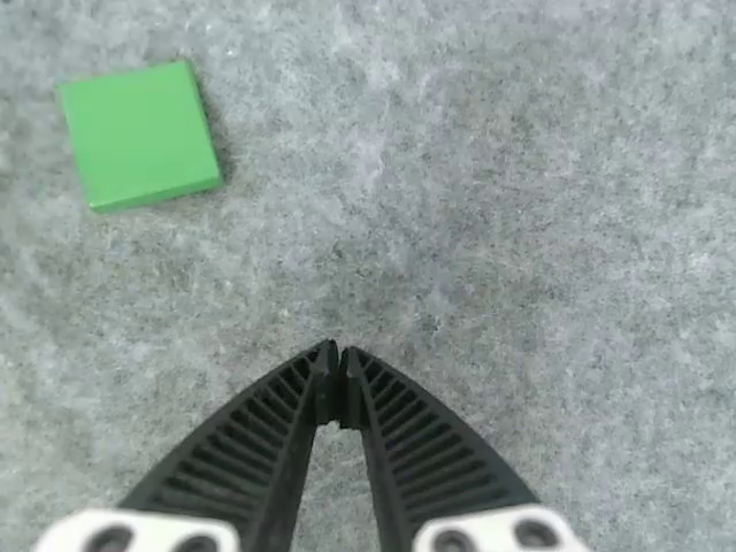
Question: Report the depth value at the green square near (x=138, y=133). No need to be exact. Reply in plain English.
Answer: It's 142 millimeters away.

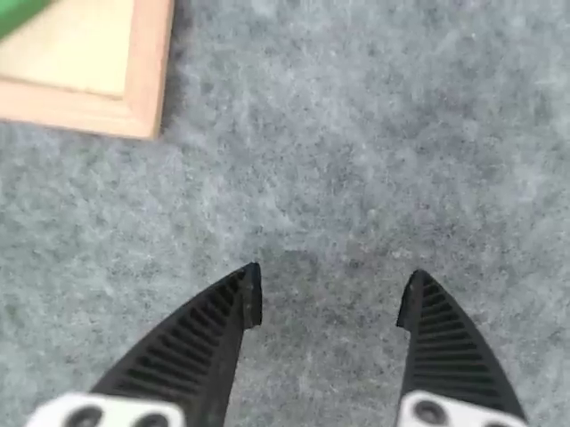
Question: Report the depth value at the tray floor near (x=67, y=58). No need to be exact. Reply in plain English.
Answer: It's 113 millimeters away.

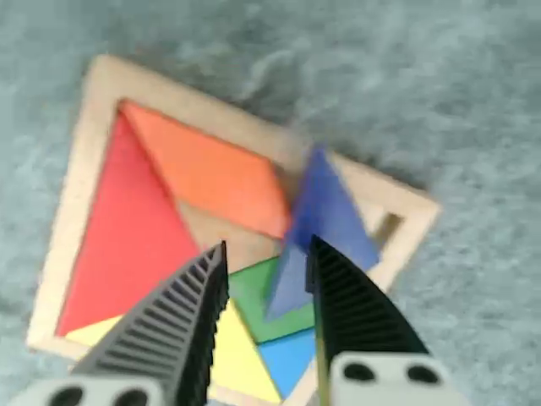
Question: Report the depth value at the tray near (x=94, y=84). No need to be exact. Reply in plain English.
Answer: It's 105 millimeters away.

